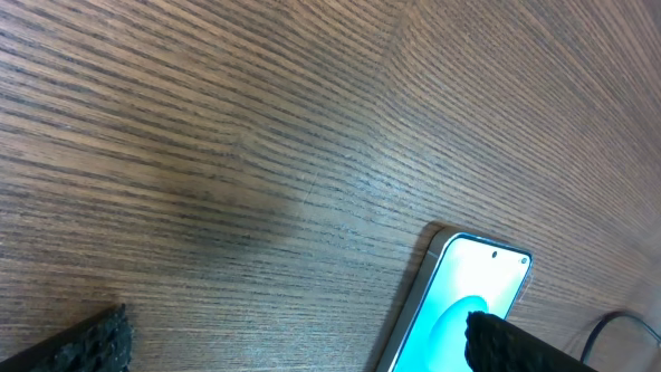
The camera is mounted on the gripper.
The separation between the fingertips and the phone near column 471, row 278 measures 9.6 cm.
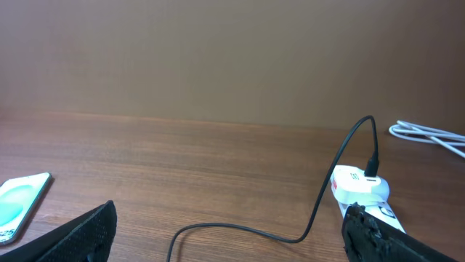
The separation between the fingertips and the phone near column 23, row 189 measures 43.7 cm.
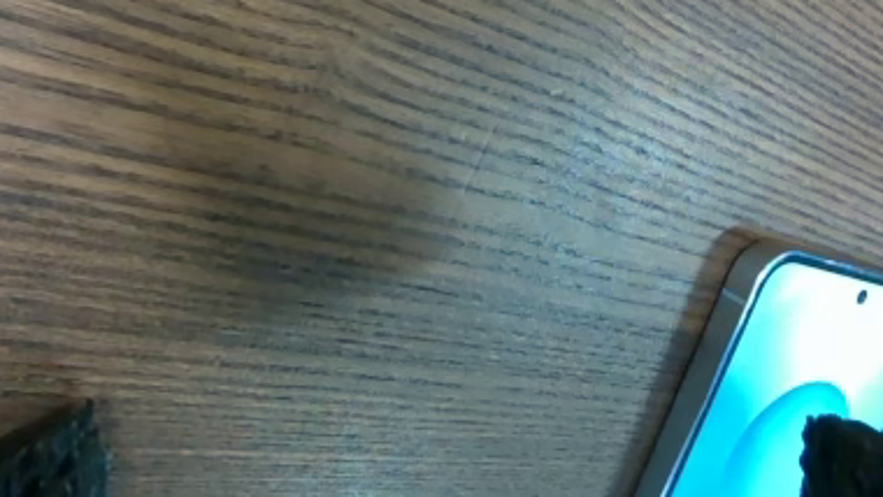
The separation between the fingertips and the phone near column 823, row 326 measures 9.7 cm.
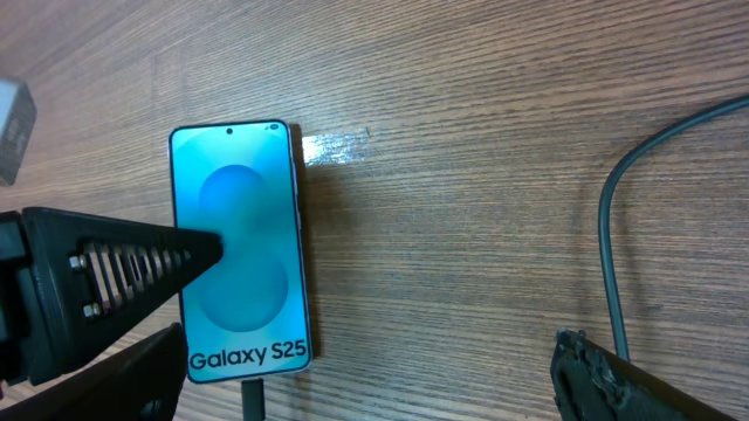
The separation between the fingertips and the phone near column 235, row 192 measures 14.4 cm.
